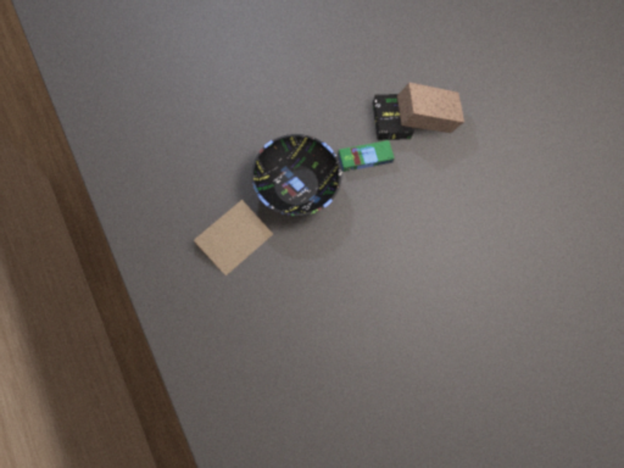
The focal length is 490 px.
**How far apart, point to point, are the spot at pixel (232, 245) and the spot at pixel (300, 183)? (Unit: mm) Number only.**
131

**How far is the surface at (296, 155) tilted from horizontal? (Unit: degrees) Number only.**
45

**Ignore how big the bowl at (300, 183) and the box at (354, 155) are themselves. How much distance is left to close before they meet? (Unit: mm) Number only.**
18

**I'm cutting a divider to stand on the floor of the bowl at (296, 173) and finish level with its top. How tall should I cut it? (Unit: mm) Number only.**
35

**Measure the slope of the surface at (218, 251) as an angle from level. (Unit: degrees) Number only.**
12

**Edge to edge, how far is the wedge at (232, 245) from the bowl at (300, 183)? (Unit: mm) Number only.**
25

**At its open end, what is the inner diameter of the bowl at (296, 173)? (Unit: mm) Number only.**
116

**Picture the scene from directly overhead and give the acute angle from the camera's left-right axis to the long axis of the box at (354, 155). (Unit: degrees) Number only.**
13

